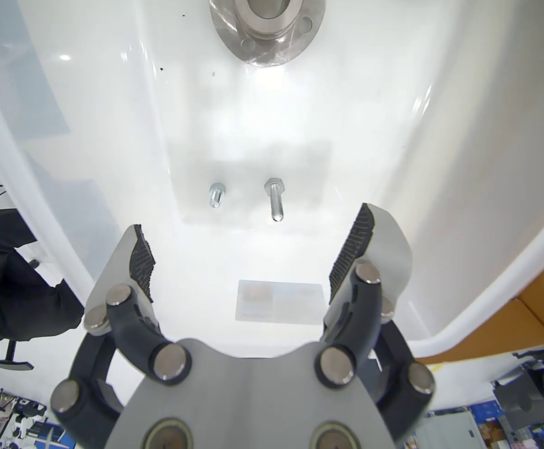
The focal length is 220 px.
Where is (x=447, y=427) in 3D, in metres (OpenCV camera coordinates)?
(3.476, 4.009, 4.204)

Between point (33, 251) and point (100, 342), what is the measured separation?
168.5 centimetres

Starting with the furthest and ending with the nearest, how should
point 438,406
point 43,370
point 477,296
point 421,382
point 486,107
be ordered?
point 438,406 > point 43,370 > point 486,107 > point 477,296 > point 421,382

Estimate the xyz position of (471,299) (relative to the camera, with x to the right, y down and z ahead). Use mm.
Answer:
(102, 39, 113)

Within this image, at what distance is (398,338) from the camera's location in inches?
3.24

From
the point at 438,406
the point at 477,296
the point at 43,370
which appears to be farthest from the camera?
the point at 438,406

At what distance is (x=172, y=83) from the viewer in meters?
0.121

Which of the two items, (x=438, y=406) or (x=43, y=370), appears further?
(x=438, y=406)

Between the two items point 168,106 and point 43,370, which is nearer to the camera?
point 168,106

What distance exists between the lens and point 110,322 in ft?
0.226

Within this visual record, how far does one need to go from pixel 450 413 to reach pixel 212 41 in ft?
22.361

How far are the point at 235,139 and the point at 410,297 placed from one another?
0.541ft

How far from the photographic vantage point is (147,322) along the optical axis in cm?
7.1

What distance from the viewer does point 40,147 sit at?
0.206 ft

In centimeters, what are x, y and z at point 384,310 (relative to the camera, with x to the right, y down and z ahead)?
(4.0, 3.1, 8.2)

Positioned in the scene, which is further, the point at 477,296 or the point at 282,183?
the point at 282,183

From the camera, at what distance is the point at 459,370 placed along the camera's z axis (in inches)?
109.08

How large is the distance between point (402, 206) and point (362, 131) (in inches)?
3.08

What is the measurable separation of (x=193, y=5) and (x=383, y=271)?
0.156 metres

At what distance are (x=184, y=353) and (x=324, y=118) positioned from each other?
0.144 meters

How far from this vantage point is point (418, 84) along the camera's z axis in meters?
0.129

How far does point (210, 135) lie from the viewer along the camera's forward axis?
0.469ft

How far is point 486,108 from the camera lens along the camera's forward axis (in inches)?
5.36
